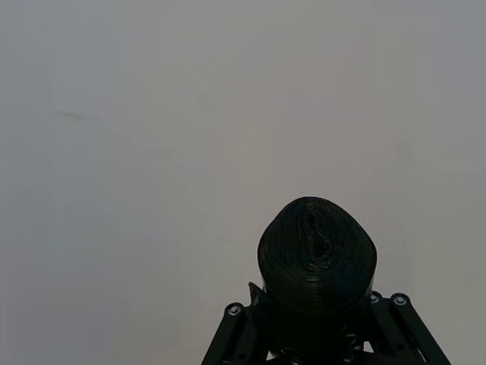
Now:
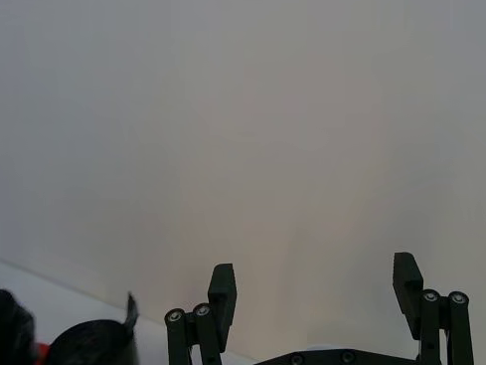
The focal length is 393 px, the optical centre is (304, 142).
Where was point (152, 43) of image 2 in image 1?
[178, 158]
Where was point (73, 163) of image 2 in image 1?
[93, 269]
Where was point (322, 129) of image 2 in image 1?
hidden
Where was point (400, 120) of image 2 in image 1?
[383, 204]
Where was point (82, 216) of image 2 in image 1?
[97, 321]
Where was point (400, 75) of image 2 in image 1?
[379, 169]
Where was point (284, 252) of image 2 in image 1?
hidden
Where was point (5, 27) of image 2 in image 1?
[44, 153]
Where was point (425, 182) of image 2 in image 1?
[409, 251]
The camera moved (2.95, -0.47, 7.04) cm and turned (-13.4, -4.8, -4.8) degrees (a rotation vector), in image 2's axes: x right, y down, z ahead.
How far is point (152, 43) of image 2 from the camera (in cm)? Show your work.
Same point in image 1: (178, 158)
Lens distortion: small
With the camera's turn undone = (178, 158) rotated by (13.4, 4.8, 4.8) degrees = (214, 57)
Shift in x = 214 − 152 = 62 px
Pixels from centre = 214 − 304 = -90 px
Depth = (focal length × move right − pixels from centre × move ahead) ÷ shift = (393 × 2.95 − (-90) × 7.04) ÷ 62 = (1159.35 − (-633.6)) ÷ 62 = 1792.95 ÷ 62 = 28.9 cm
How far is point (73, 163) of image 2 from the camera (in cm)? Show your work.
Same point in image 1: (93, 269)
Lens distortion: small
With the camera's turn undone = (93, 269) rotated by (13.4, 4.8, 4.8) degrees = (136, 155)
Shift in x = 136 − 73 = 63 px
Pixels from centre = 136 − 304 = -168 px
Depth = (focal length × move right − pixels from centre × move ahead) ÷ shift = (393 × 2.95 − (-168) × 7.04) ÷ 63 = (1159.35 − (-1182.72)) ÷ 63 = 2342.07 ÷ 63 = 37.2 cm
